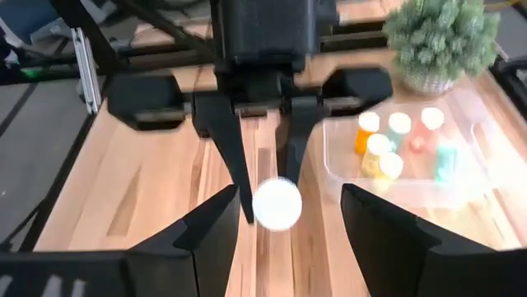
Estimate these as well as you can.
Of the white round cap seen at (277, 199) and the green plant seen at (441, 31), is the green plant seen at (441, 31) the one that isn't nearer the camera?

yes

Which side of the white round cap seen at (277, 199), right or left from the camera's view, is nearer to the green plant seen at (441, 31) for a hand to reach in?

right

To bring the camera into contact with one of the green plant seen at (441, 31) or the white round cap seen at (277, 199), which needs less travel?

the white round cap

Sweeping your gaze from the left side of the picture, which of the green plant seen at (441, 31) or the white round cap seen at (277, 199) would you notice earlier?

the white round cap

